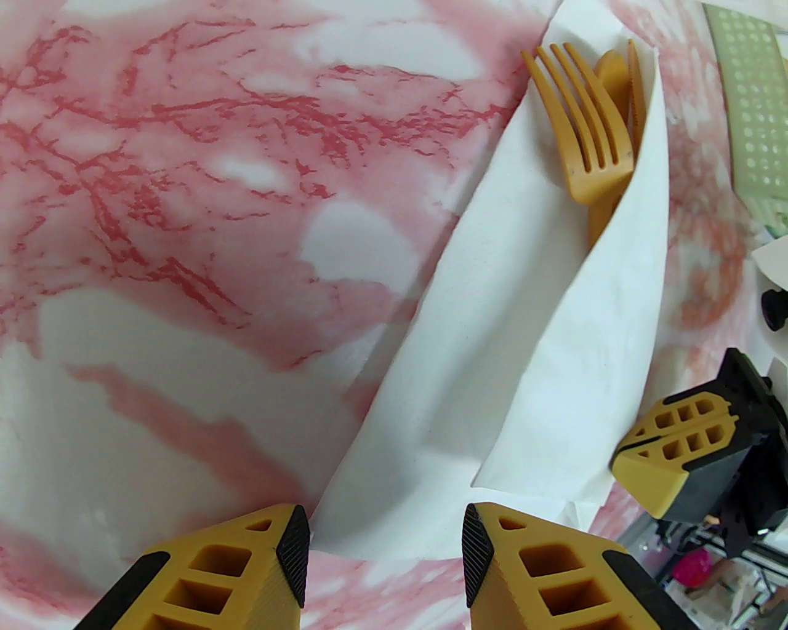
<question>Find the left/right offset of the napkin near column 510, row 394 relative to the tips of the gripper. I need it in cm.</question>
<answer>Right by 4.6 cm</answer>
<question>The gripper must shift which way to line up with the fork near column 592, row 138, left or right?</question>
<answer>Right</answer>
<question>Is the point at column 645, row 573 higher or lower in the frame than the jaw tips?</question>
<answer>Lower</answer>
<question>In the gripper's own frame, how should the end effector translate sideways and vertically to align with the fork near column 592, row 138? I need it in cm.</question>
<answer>Right by 6.5 cm, up by 8.3 cm</answer>
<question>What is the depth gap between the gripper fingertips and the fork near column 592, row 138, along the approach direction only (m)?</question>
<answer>0.044 m</answer>
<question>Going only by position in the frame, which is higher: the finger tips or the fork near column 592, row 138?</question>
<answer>The fork near column 592, row 138</answer>
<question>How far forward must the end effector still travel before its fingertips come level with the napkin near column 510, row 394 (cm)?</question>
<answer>3.5 cm</answer>
